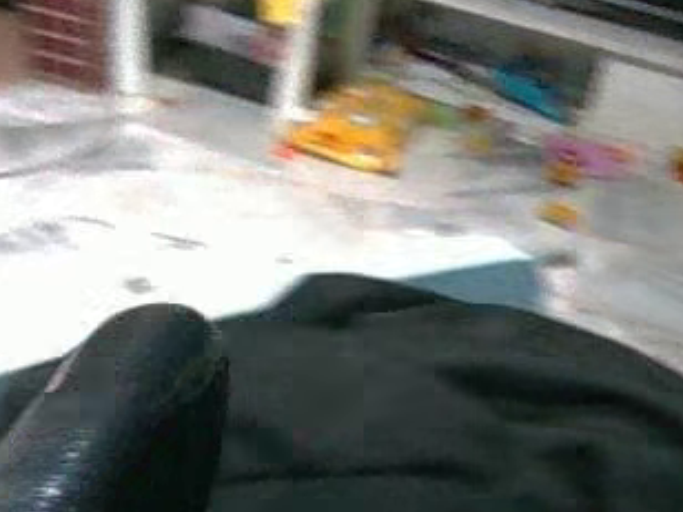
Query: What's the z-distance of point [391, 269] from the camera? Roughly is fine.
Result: 43cm
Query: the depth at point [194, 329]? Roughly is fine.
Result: 9cm
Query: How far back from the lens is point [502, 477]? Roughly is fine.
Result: 22cm
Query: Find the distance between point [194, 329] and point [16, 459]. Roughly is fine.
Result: 3cm
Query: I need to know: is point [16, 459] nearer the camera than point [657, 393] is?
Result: yes
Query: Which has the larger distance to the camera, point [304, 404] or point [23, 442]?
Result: point [304, 404]
